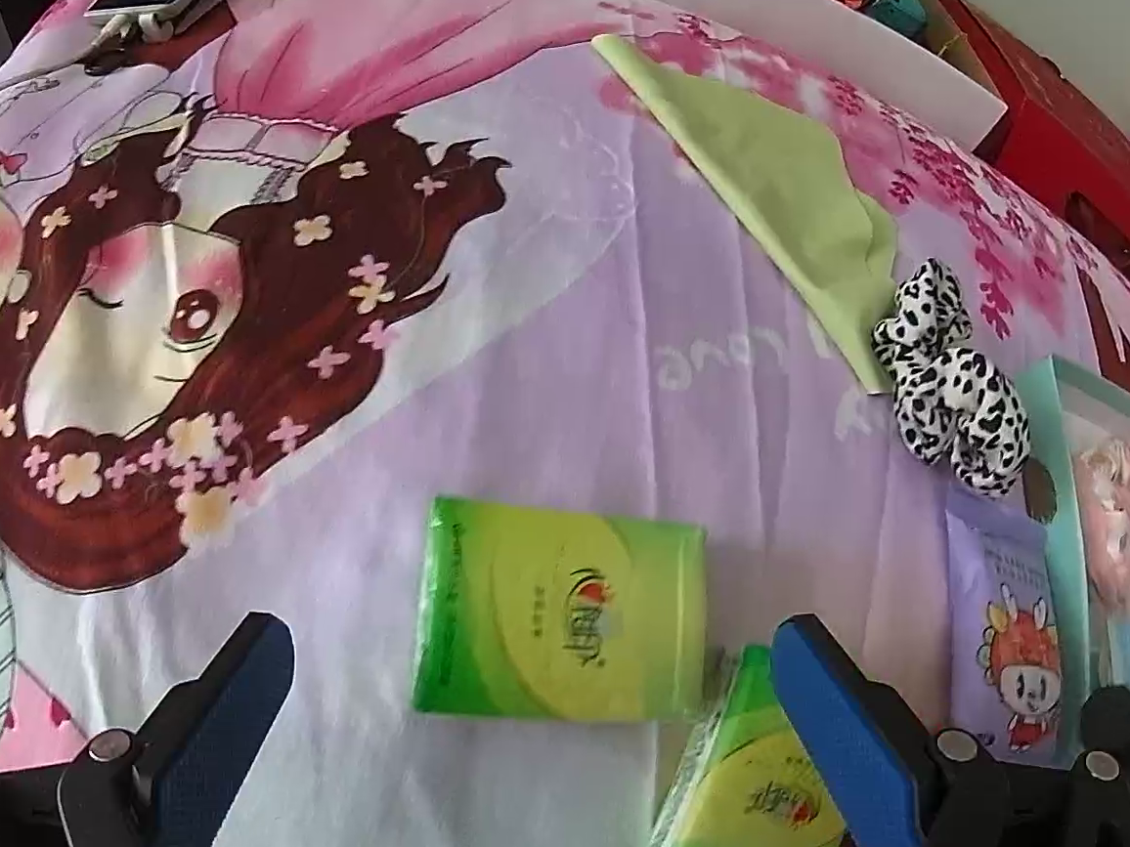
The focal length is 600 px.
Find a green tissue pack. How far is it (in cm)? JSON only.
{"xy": [549, 615], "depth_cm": 12.2}
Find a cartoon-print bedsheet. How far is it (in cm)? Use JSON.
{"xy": [164, 351], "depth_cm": 15.8}
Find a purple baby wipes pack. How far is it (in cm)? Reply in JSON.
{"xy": [1006, 682], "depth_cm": 12.8}
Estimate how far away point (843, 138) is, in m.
0.248
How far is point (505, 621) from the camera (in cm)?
12.1
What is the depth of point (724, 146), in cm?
22.1
